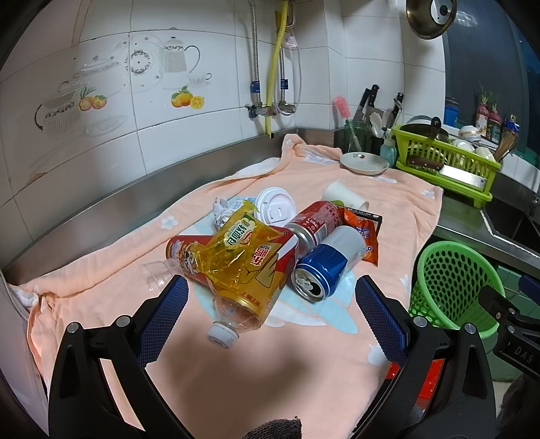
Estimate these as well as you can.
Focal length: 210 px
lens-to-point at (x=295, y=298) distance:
27 centimetres
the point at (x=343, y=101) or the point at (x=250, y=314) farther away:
The point at (x=343, y=101)
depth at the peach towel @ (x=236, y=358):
20 centimetres
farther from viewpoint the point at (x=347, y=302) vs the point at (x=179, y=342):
The point at (x=347, y=302)
